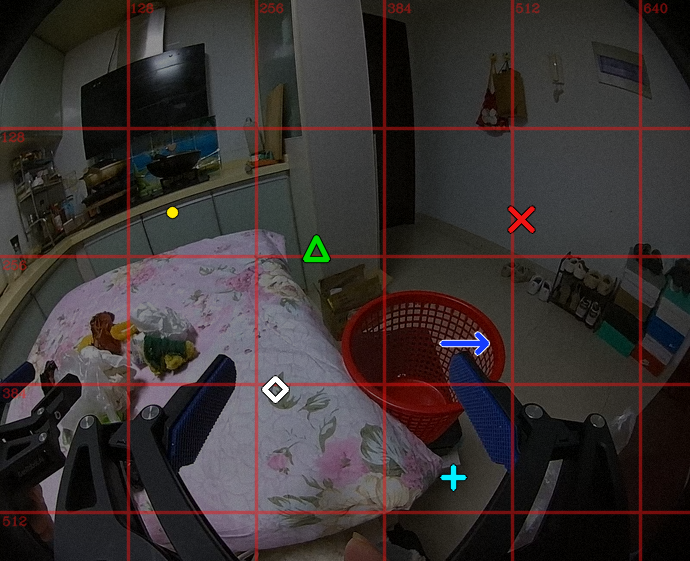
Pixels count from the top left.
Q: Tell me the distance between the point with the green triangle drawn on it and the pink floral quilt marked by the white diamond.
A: Roughly 39.0 inches in a straight line.
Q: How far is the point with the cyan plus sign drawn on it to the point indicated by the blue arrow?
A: Roughly 25.6 inches.
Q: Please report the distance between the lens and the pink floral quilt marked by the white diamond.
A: Roughly 9.5 inches.
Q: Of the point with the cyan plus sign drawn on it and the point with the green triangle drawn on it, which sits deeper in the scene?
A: The point with the green triangle drawn on it sits farther back.
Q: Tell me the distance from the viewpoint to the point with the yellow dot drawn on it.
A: About 39.3 inches.
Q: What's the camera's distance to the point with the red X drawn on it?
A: The camera is 60.7 inches from the point with the red X drawn on it.
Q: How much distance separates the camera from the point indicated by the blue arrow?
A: The camera is 12.5 inches from the point indicated by the blue arrow.
